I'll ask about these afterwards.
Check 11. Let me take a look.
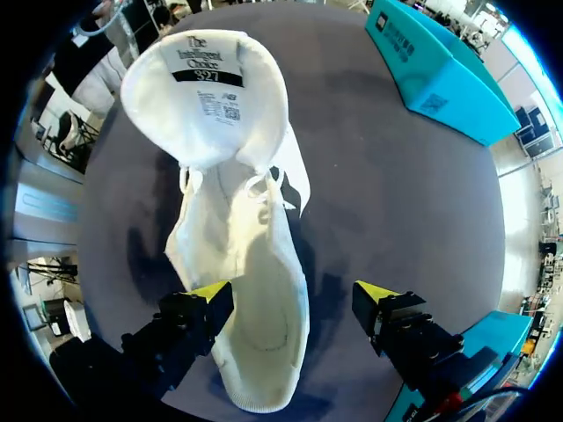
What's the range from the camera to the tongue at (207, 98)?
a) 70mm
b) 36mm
a
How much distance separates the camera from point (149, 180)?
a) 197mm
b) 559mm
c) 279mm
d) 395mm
a
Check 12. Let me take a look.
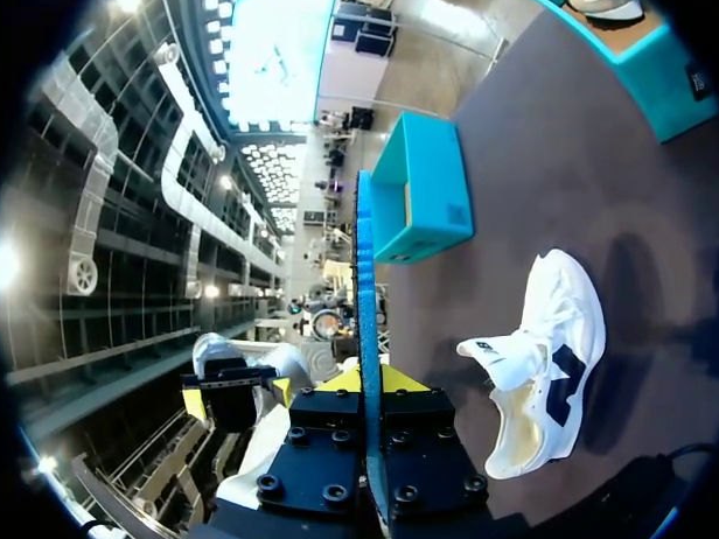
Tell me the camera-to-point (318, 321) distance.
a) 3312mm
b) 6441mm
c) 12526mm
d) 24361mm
a
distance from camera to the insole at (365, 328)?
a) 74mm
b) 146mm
a
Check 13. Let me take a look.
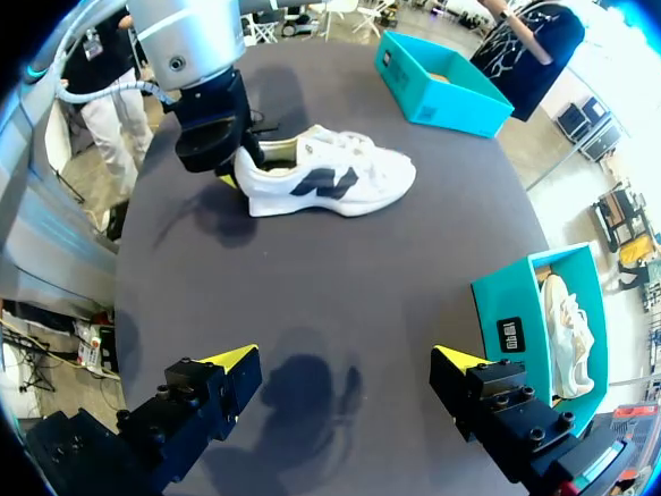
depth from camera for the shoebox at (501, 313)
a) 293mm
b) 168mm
a
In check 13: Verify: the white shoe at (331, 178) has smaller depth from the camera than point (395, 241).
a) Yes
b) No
a
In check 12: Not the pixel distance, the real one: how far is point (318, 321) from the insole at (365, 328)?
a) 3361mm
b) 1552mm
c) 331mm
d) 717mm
a
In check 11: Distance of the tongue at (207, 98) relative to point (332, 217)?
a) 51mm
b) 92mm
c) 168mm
c
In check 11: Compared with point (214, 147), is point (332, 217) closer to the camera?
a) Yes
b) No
b
